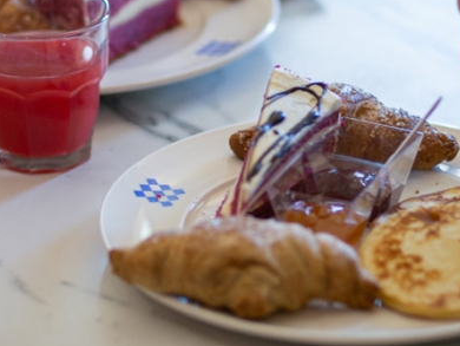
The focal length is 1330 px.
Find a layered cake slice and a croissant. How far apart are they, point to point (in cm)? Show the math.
Layered cake slice: pixel (282, 134), depth: about 63.2 cm
Croissant: pixel (249, 266), depth: about 55.7 cm
Gap across the image: about 6.0 cm
Depth gap = 63.2 - 55.7 = 7.5 cm
Distance = sqrt(gap across the image^2 + depth gap^2) = sqrt(6.0^2 + 7.5^2) = 9.6 cm
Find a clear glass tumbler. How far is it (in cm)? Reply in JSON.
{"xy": [37, 71], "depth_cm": 68.6}
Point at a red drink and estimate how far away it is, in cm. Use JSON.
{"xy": [38, 93], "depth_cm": 68.3}
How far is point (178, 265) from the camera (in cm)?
56.2
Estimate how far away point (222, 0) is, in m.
0.91
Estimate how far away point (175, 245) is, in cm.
56.6
